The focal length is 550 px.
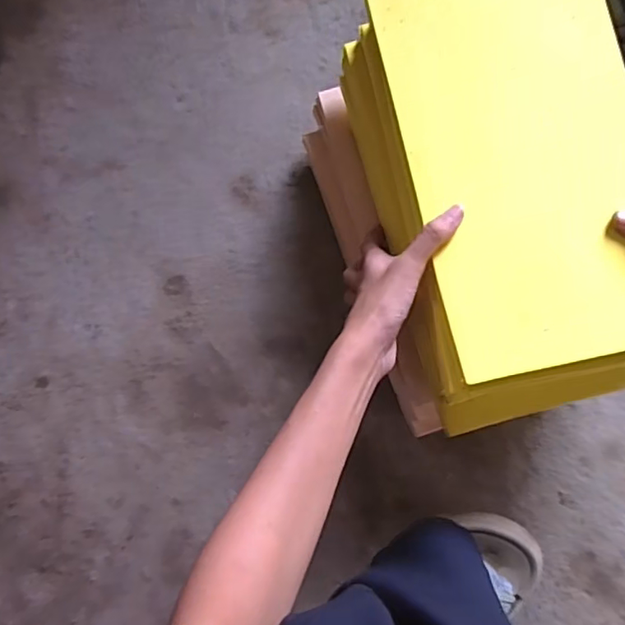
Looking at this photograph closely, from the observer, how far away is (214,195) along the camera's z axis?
22.49 inches

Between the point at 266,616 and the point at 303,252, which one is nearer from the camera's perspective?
the point at 266,616

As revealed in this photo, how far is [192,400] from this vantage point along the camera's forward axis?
0.541 m

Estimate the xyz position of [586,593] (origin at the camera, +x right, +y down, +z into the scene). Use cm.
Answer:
(25.3, 26.1, 50.4)

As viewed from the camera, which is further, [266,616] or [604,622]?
[604,622]

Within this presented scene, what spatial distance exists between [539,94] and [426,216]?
11.7 centimetres

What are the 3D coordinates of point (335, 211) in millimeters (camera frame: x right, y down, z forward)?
(21, -94, 535)

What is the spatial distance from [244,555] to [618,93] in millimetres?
382

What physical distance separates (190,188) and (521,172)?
12.82 inches

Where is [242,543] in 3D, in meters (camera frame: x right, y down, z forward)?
(-0.040, 0.131, 0.300)

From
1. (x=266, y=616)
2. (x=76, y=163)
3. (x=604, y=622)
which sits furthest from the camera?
(x=76, y=163)

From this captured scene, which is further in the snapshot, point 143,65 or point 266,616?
point 143,65

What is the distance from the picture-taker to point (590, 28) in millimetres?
403

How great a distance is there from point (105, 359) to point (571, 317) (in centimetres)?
42.9

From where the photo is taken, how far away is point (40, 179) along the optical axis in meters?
0.580

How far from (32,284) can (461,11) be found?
0.461 metres

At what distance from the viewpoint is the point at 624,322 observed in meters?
0.364

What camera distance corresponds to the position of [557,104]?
40.0 centimetres

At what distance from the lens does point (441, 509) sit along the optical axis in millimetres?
531

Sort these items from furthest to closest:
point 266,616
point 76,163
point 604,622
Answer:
point 76,163 → point 604,622 → point 266,616

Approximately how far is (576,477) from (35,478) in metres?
0.532

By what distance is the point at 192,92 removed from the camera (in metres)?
0.585

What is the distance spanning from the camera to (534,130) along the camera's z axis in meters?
0.398
